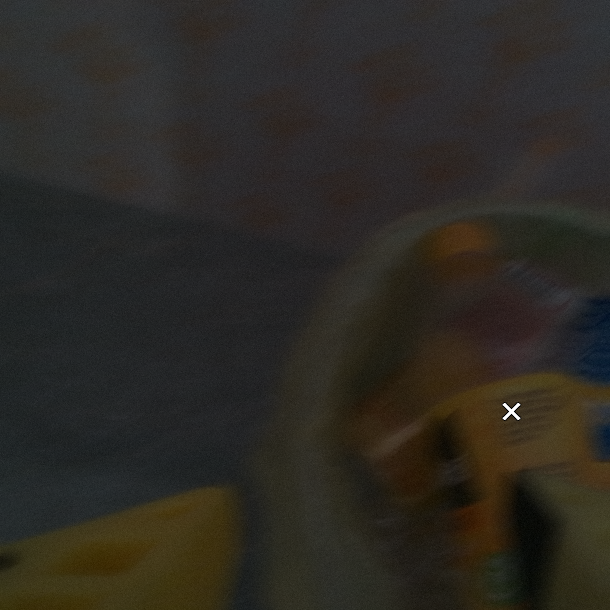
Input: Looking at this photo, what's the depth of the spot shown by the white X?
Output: 17.0 cm.
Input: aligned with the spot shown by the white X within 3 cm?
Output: No.
